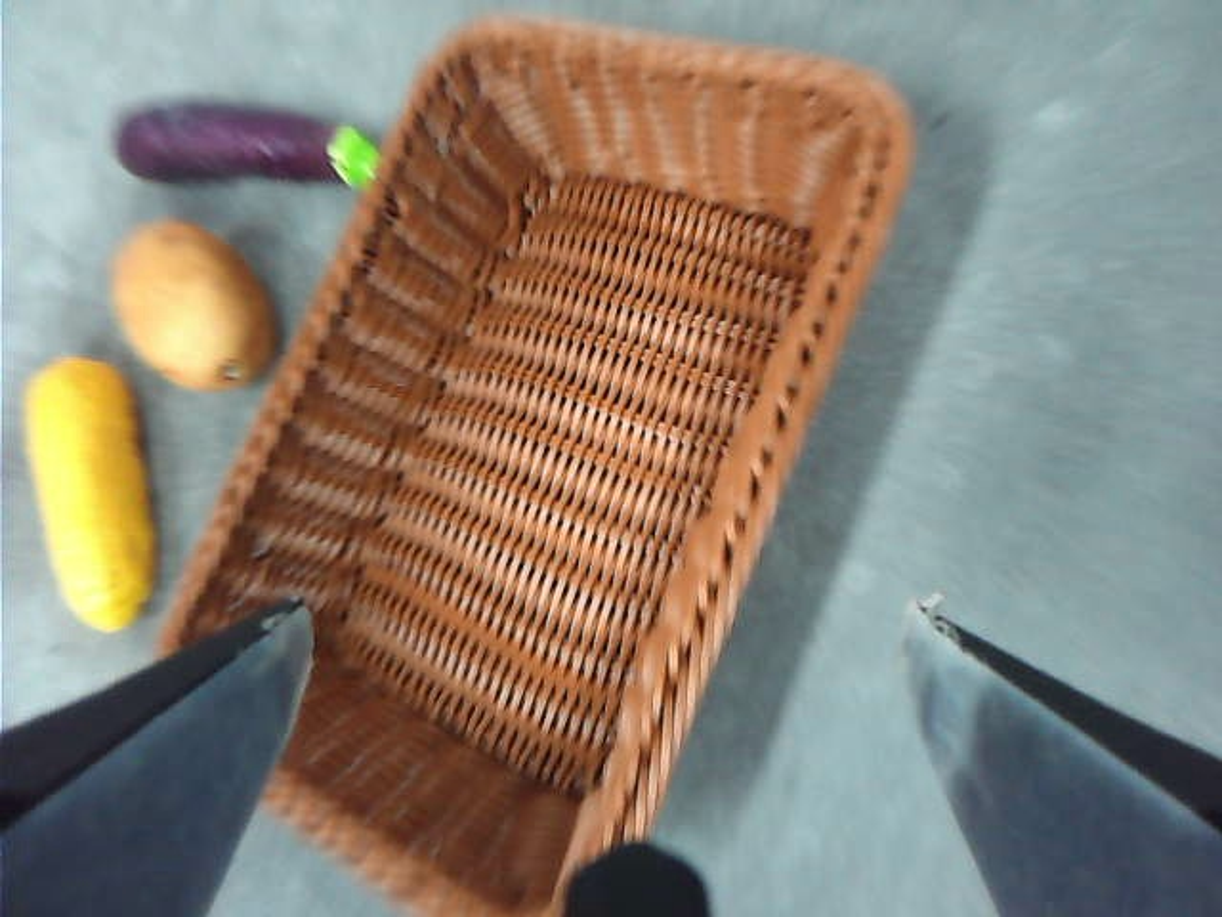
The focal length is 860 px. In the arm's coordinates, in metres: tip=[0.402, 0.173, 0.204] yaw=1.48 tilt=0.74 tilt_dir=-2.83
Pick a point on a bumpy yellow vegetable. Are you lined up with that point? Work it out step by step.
Bumpy yellow vegetable: pixel (83, 438)
Spot straight below the gripper: (795, 681)
Offset right in the picture ≈ -0.311 m
Offset up in the picture ≈ 0.105 m
Picture right, in the arm's axes = (cos(yaw), sin(yaw)) = (cos(1.48), sin(1.48)) = (0.091, 0.996)
Picture up, in the arm's axes = (-sin(yaw), cos(yaw)) = (-0.996, 0.091)
Move = offset right × picture right + offset up × picture up = -0.311 × (0.091, 0.996) + 0.105 × (-0.996, 0.091) = (-0.133, -0.300) m
Target = tip + move = (0.402, 0.173) + (-0.133, -0.300) = (0.269, -0.127) m
Distance to move = √((-0.133)² + (-0.300)²) = 0.328 m
Lined up (within 0.02 m)? 0.328 ≥ 0.02, so no
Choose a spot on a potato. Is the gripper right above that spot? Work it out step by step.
Potato: pixel (193, 306)
Spot straight below the gripper: (795, 681)
Offset right in the picture ≈ -0.240 m
Offset up in the picture ≈ 0.152 m
Picture right, in the arm's axes = (cos(yaw), sin(yaw)) = (cos(1.48), sin(1.48)) = (0.091, 0.996)
Picture up, in the arm's axes = (-sin(yaw), cos(yaw)) = (-0.996, 0.091)
Move = offset right × picture right + offset up × picture up = -0.240 × (0.091, 0.996) + 0.152 × (-0.996, 0.091) = (-0.173, -0.225) m
Target = tip + move = (0.402, 0.173) + (-0.173, -0.225) = (0.229, -0.052) m
Distance to move = √((-0.173)² + (-0.225)²) = 0.284 m
Lined up (within 0.02 m)? 0.284 ≥ 0.02, so no
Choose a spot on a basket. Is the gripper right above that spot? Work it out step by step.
Basket: pixel (516, 459)
Spot straight below the gripper: (795, 681)
Offset right in the picture ≈ -0.104 m
Offset up in the picture ≈ 0.085 m
Picture right, in the arm's axes = (cos(yaw), sin(yaw)) = (cos(1.48), sin(1.48)) = (0.091, 0.996)
Picture up, in the arm's axes = (-sin(yaw), cos(yaw)) = (-0.996, 0.091)
Move = offset right × picture right + offset up × picture up = -0.104 × (0.091, 0.996) + 0.085 × (-0.996, 0.091) = (-0.094, -0.096) m
Target = tip + move = (0.402, 0.173) + (-0.094, -0.096) = (0.308, 0.077) m
Distance to move = √((-0.094)² + (-0.096)²) = 0.134 m
Lined up (within 0.02 m)? 0.134 ≥ 0.02, so no
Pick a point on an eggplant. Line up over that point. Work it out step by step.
Eggplant: pixel (184, 142)
Spot straight below the gripper: (795, 681)
Offset right in the picture ≈ -0.274 m
Offset up in the picture ≈ 0.248 m
Picture right, in the arm's axes = (cos(yaw), sin(yaw)) = (cos(1.48), sin(1.48)) = (0.091, 0.996)
Picture up, in the arm's axes = (-sin(yaw), cos(yaw)) = (-0.996, 0.091)
Move = offset right × picture right + offset up × picture up = -0.274 × (0.091, 0.996) + 0.248 × (-0.996, 0.091) = (-0.272, -0.250) m
Target = tip + move = (0.402, 0.173) + (-0.272, -0.250) = (0.130, -0.077) m
Distance to move = √((-0.272)² + (-0.250)²) = 0.369 m
Lined up to begin with (within 0.02 m)? 0.369 ≥ 0.02, so no
